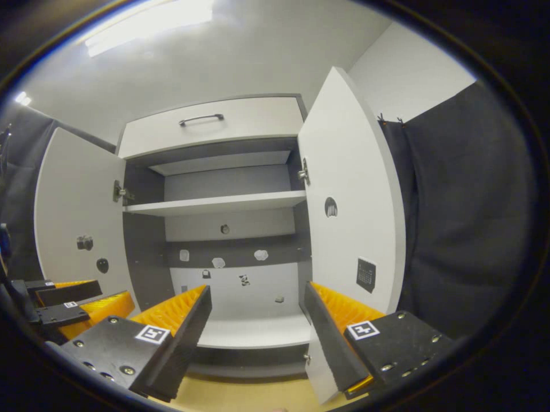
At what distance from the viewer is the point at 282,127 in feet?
1.14

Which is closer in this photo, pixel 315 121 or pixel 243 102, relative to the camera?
pixel 315 121

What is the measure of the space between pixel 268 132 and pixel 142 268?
19.05 inches

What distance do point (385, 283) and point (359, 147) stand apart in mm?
150

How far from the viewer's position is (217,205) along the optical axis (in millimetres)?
359

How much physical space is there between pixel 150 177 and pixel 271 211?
1.266 ft

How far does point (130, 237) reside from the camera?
1.078ft

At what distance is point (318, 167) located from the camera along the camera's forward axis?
0.29m

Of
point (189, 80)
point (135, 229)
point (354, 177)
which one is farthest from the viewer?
point (189, 80)

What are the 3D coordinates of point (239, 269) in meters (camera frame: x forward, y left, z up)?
(0.548, 0.112, -0.231)

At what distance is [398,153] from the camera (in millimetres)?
803

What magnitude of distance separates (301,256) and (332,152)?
1.209 feet

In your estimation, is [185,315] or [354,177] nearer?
[185,315]

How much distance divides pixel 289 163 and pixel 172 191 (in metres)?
0.38

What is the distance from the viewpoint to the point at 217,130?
0.33 m

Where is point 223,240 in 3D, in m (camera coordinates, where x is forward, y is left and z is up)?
(0.550, 0.160, -0.124)

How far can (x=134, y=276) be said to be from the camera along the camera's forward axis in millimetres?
318

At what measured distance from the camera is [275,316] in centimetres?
53.2

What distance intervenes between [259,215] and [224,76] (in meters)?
0.90

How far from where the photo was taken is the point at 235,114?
0.34m

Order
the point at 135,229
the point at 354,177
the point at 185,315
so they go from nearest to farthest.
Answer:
1. the point at 185,315
2. the point at 354,177
3. the point at 135,229

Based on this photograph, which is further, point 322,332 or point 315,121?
point 315,121

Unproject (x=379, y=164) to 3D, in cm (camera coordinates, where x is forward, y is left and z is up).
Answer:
(14.0, -9.3, 4.1)
